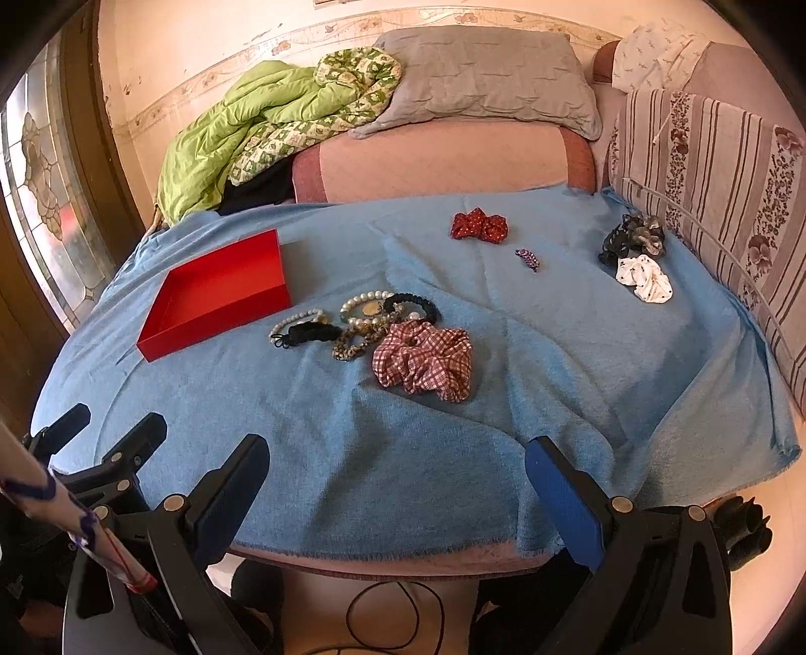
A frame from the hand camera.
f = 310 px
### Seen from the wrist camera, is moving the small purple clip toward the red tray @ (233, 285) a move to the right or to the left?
Left

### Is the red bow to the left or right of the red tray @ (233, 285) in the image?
Right

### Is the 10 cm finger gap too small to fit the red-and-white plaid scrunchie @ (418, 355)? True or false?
False

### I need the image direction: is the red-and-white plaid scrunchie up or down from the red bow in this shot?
Down

